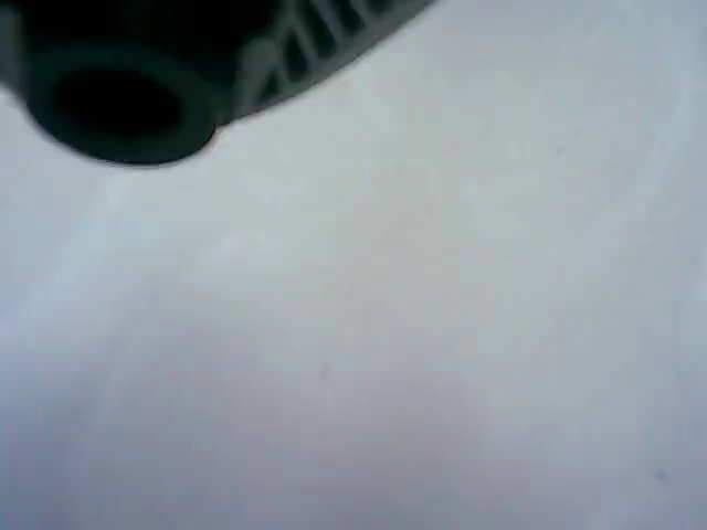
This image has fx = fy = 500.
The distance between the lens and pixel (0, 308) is 181 mm.
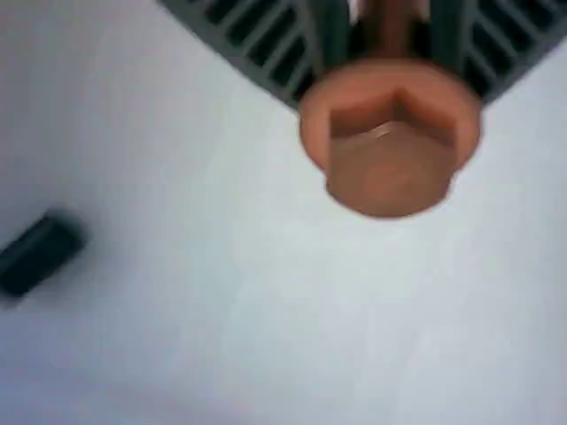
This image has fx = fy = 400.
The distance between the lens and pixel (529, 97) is 328 mm.
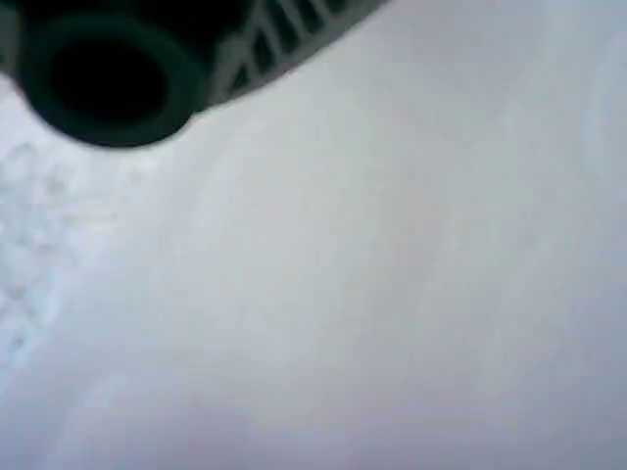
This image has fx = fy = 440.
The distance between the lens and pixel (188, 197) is 208 mm.
